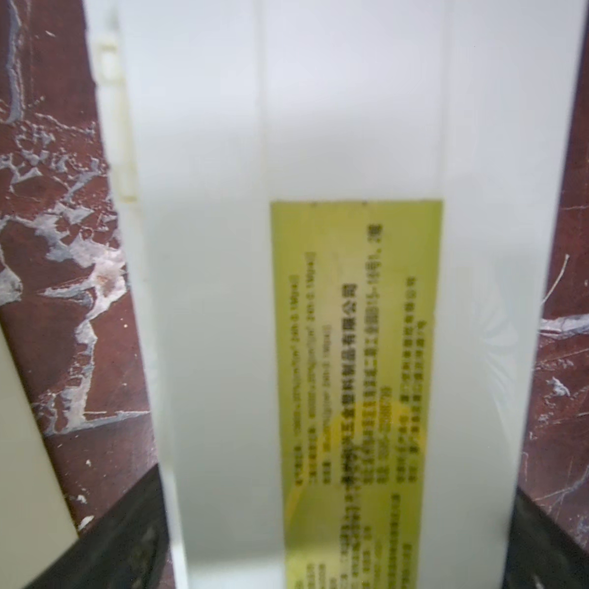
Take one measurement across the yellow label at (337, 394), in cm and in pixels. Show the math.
Actual span ≈ 2.9 cm
Edge pixels: (279, 394), (428, 394)
Span in pixels = 428 - 279 = 149 px
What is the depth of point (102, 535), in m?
0.068
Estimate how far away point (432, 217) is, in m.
0.057
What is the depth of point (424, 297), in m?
0.060
